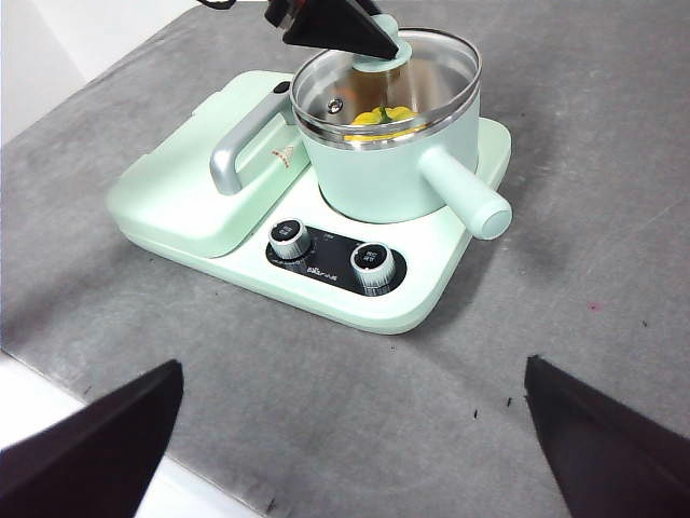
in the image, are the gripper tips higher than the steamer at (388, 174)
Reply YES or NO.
NO
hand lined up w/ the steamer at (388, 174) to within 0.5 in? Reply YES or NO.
NO
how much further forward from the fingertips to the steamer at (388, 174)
10.8 in
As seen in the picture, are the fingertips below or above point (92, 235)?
below
